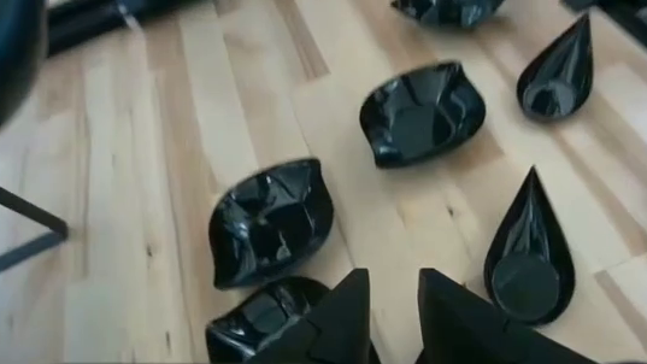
[request] Which half of a mirrored copy of this photo contains the leaf-shaped mini plate at (528,264), right or left?
[reply] left
[request] Suppose a sheet of paper hides the photo's left half. Would most of the glossy black mini plate at (423,112) be hidden?
[reply] no
